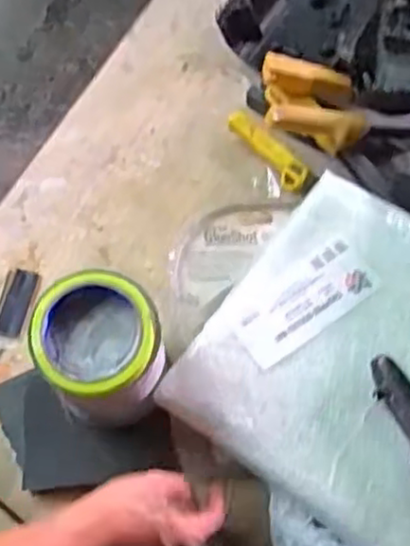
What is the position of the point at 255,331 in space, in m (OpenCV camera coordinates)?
(0.044, 0.053, 0.601)

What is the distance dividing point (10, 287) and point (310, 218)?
303mm

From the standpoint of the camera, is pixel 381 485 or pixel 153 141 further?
pixel 153 141

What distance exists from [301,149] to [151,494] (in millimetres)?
424

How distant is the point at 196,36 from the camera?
0.833 meters

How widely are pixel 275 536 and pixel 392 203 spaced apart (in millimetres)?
326

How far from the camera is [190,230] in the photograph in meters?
0.703

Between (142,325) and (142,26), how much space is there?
0.438m

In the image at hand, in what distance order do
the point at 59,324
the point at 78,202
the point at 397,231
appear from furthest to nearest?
the point at 78,202, the point at 397,231, the point at 59,324

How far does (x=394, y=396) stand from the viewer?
575 mm

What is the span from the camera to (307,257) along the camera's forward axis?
2.095 feet

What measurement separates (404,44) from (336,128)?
0.101 meters

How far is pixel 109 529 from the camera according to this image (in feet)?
1.478

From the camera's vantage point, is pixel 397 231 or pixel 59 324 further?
pixel 397 231

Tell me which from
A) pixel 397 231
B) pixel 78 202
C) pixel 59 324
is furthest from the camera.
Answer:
pixel 78 202

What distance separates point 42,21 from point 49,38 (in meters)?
0.054

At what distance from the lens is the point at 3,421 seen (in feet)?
2.098

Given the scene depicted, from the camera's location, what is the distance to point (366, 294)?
2.041 feet

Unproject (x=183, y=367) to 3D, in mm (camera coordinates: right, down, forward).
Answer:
(-19, 83, 583)

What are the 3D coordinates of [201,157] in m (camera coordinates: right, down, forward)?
(-0.005, -0.117, 0.752)

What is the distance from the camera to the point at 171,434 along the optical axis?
2.070 feet

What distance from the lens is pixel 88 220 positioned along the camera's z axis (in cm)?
72.3

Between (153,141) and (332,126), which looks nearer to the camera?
(332,126)
